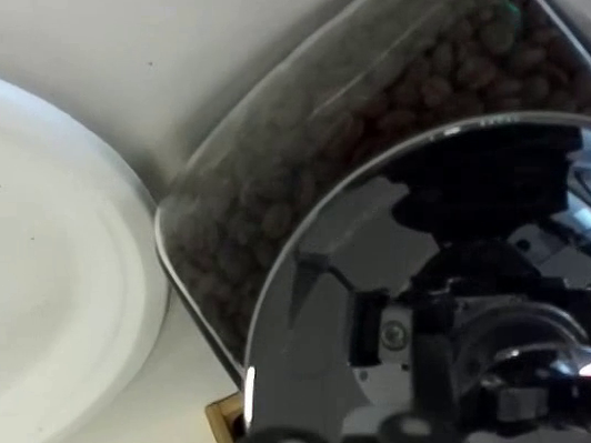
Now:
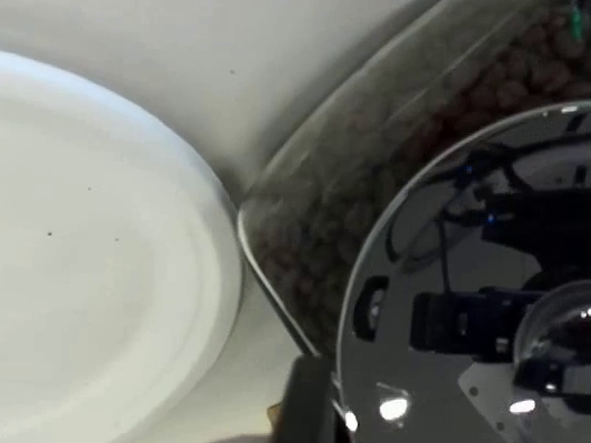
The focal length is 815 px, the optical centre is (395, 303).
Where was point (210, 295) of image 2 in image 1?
[135, 296]
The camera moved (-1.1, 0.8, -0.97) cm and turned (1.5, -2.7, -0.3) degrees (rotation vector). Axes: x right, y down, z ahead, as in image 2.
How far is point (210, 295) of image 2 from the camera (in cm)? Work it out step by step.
In image 1: (135, 296)
Lens distortion: small
With the camera's turn undone = (135, 296) rotated by (-1.5, 2.7, 0.3) degrees = (177, 316)
Shift in x = 177 - 210 = -33 px
Pixels from centre = 177 - 395 = -218 px
Depth = (focal length * move right - pixels from centre * move ahead) / shift = (815 * (-1.1) - (-218) * (-0.97)) / (-33) = (-896.5 - 211.46) / (-33) = -1107.96 / (-33) = 33.6 cm
